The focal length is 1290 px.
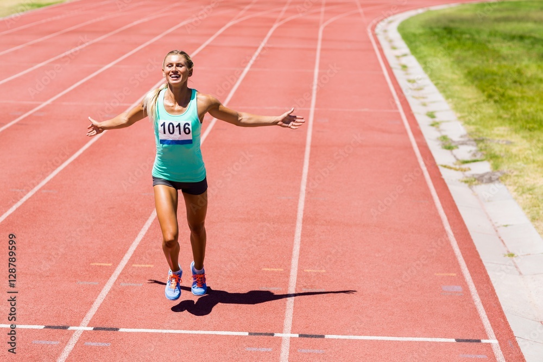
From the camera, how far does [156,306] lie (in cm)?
1246

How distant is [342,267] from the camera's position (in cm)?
1437

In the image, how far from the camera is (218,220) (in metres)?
16.8

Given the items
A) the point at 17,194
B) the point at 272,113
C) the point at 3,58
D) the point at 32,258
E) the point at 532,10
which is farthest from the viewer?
the point at 532,10

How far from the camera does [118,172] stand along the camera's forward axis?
66.5 ft

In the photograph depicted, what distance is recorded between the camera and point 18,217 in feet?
54.7

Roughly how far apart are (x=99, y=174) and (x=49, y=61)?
1870 cm

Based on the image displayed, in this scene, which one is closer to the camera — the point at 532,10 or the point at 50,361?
the point at 50,361

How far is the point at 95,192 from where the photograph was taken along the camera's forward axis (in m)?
18.5

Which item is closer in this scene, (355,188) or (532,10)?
(355,188)

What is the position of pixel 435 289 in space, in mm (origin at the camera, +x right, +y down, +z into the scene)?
(1717, 1133, 13531)

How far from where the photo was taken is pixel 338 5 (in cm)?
6781

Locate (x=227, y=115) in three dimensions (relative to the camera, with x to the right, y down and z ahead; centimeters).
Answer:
(-40, -59, 1166)

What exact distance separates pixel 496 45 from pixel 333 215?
28.3 metres

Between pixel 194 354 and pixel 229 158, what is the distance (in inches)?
432

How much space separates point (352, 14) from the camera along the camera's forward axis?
6100 centimetres

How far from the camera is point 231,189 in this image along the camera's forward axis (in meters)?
19.0

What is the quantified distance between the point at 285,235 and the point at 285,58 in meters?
24.6

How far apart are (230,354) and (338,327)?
1.35 metres

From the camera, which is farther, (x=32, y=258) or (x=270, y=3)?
(x=270, y=3)

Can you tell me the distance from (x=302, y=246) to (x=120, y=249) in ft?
7.09

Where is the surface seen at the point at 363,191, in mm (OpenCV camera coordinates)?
(1363, 161, 19109)

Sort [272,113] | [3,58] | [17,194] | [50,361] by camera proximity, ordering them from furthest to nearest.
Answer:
[3,58], [272,113], [17,194], [50,361]
